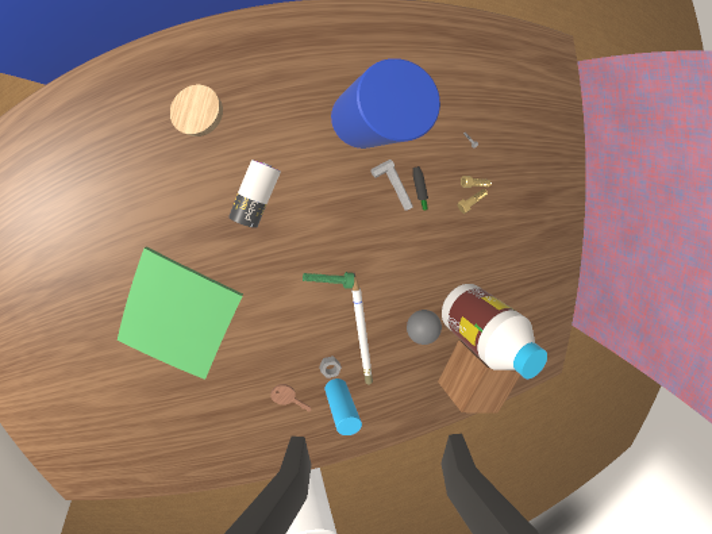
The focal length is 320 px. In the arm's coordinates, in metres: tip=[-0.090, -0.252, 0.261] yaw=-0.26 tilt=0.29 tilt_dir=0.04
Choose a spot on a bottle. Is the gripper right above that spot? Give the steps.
Bottle: at (493, 330)
Where the gripper would land: (314, 292)
Error right in the picture ≈ 0.144 m
Error up in the picture ≈ -0.020 m
Picture right, in the arm's axes = (cos(yaw), sin(yaw)) = (cos(-0.26), sin(-0.26)) = (0.966, -0.257)
Picture up, in the arm's axes = (-sin(yaw), cos(yaw)) = (0.257, 0.966)
Move = error right * picture right + error up * picture up = 0.144 * (0.966, -0.257) + (-0.020) * (0.257, 0.966) = (0.134, -0.056) m
Goal = tip + move = (-0.090, -0.252) + (0.134, -0.056) = (0.044, -0.308) m
Length of the move = sqrt(0.134^2 + (-0.056)^2) = 0.145 m
Lined up (within 0.02 m)? 0.145 >= 0.02, so no
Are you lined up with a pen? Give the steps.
Pen: at (362, 331)
Where the gripper would land: (314, 292)
Error right in the picture ≈ 0.044 m
Error up in the picture ≈ -0.044 m
Picture right, in the arm's axes = (cos(yaw), sin(yaw)) = (cos(-0.26), sin(-0.26)) = (0.966, -0.257)
Picture up, in the arm's axes = (-sin(yaw), cos(yaw)) = (0.257, 0.966)
Move = error right * picture right + error up * picture up = 0.044 * (0.966, -0.257) + (-0.044) * (0.257, 0.966) = (0.031, -0.054) m
Goal = tip + move = (-0.090, -0.252) + (0.031, -0.054) = (-0.059, -0.306) m
Length of the move = sqrt(0.031^2 + (-0.054)^2) = 0.062 m
Lined up (within 0.02 m)? 0.062 >= 0.02, so no
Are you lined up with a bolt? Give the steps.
Bolt: at (331, 279)
Where the gripper would land: (314, 292)
Error right in the picture ≈ 0.016 m
Error up in the picture ≈ 0.016 m
Picture right, in the arm's axes = (cos(yaw), sin(yaw)) = (cos(-0.26), sin(-0.26)) = (0.966, -0.257)
Picture up, in the arm's axes = (-sin(yaw), cos(yaw)) = (0.257, 0.966)
Move = error right * picture right + error up * picture up = 0.016 * (0.966, -0.257) + 0.016 * (0.257, 0.966) = (0.020, 0.011) m
Goal = tip + move = (-0.090, -0.252) + (0.020, 0.011) = (-0.070, -0.241) m
Length of the move = sqrt(0.020^2 + 0.011^2) = 0.023 m
Lined up (within 0.02 m)? 0.023 >= 0.02, so no
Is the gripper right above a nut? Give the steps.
Nut: at (333, 371)
Where the gripper would land: (314, 292)
Error right in the picture ≈ 0.012 m
Error up in the picture ≈ -0.089 m
Picture right, in the arm's axes = (cos(yaw), sin(yaw)) = (cos(-0.26), sin(-0.26)) = (0.966, -0.257)
Picture up, in the arm's axes = (-sin(yaw), cos(yaw)) = (0.257, 0.966)
Move = error right * picture right + error up * picture up = 0.012 * (0.966, -0.257) + (-0.089) * (0.257, 0.966) = (-0.011, -0.089) m
Goal = tip + move = (-0.090, -0.252) + (-0.011, -0.089) = (-0.101, -0.341) m
Length of the move = sqrt((-0.011)^2 + (-0.089)^2) = 0.090 m
Lined up (within 0.02 m)? 0.090 >= 0.02, so no
